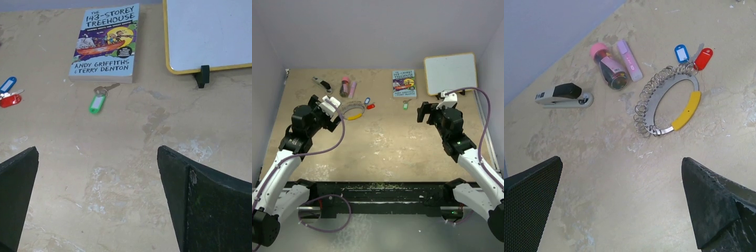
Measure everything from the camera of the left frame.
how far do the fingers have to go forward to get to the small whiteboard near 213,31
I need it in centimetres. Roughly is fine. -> 27
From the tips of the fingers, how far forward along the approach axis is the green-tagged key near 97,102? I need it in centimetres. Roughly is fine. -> 21
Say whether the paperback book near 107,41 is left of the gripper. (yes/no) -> no
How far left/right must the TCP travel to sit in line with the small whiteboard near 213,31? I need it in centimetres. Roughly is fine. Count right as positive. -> 20
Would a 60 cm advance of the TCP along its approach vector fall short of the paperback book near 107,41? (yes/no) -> no
